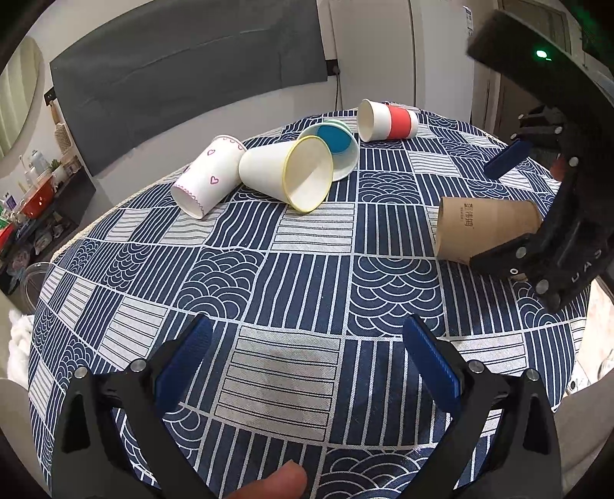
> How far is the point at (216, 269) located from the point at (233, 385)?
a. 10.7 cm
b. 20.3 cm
a.
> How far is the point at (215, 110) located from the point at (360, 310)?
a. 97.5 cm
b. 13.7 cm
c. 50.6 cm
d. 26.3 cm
a.
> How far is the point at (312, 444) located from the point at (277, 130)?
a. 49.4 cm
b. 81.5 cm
a.
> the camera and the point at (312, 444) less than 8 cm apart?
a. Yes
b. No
b.
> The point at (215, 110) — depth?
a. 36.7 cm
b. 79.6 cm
b.
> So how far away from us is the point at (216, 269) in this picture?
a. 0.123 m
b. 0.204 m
b.
